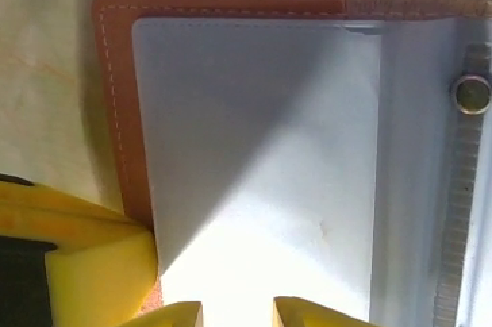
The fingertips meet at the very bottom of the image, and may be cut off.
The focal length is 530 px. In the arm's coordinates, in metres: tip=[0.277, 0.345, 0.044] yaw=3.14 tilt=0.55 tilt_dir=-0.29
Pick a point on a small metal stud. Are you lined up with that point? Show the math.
Small metal stud: pixel (472, 92)
Spot straight below the gripper: (291, 262)
Offset right in the picture ≈ 0.031 m
Offset up in the picture ≈ 0.040 m
Picture right, in the arm's axes = (cos(yaw), sin(yaw)) = (cos(3.14), sin(3.14)) = (-1.000, 0.002)
Picture up, in the arm's axes = (-sin(yaw), cos(yaw)) = (-0.002, -1.000)
Move = offset right * picture right + offset up * picture up = 0.031 * (-1.000, 0.002) + 0.040 * (-0.002, -1.000) = (-0.031, -0.040) m
New position = tip + move = (0.277, 0.345) + (-0.031, -0.040) = (0.246, 0.305) m
Distance to move = sqrt((-0.031)^2 + (-0.040)^2) = 0.051 m
Lined up (within 0.02 m)? 0.051 >= 0.02, so no
